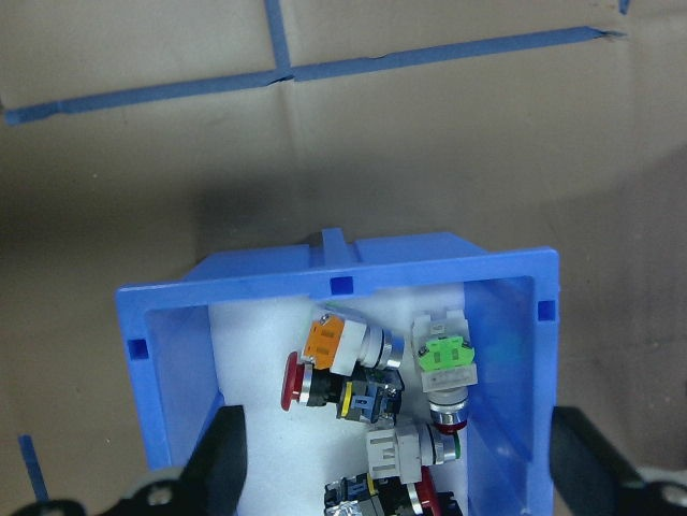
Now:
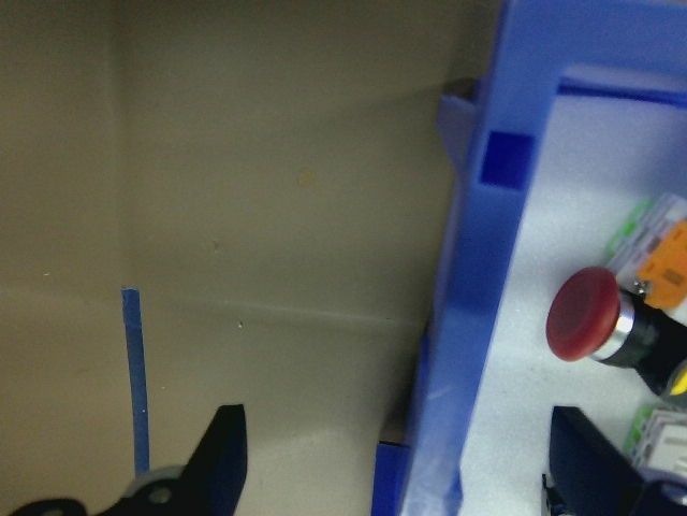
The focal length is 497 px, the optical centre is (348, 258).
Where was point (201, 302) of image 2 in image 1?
[76, 431]
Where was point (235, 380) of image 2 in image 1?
[113, 479]
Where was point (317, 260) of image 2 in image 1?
hidden
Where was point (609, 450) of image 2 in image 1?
on the gripper
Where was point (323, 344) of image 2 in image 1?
hidden
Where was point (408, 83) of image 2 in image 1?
[175, 266]
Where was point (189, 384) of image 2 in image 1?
[81, 492]
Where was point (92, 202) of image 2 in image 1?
out of view
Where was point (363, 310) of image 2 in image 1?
hidden
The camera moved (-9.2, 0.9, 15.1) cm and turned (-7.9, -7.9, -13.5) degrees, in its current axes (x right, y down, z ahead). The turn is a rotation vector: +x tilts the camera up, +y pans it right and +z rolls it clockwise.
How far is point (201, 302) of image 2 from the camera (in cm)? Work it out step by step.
Same point in image 1: (76, 431)
Lens distortion: small
Without the rotation = (76, 431) rotated by (7.9, 7.9, 13.5) degrees = (143, 296)
Parallax in x = 143 - 201 = -58 px
Pixels from centre = 143 - 348 = -205 px
Depth = (focal length * move right - pixels from centre * move ahead) / parallax = (497 * (-9.2) - (-205) * 15.1) / (-58) = (-4572.4 - (-3095.5)) / (-58) = -1476.9 / (-58) = 25.5 cm
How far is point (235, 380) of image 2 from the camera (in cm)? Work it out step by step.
Same point in image 1: (113, 479)
Lens distortion: small
Without the rotation = (113, 479) rotated by (7.9, 7.9, 13.5) degrees = (167, 345)
Parallax in x = 167 - 235 = -68 px
Pixels from centre = 167 - 348 = -181 px
Depth = (focal length * move right - pixels from centre * move ahead) / parallax = (497 * (-9.2) - (-181) * 15.1) / (-68) = (-4572.4 - (-2733.1)) / (-68) = -1839.3 / (-68) = 27.0 cm
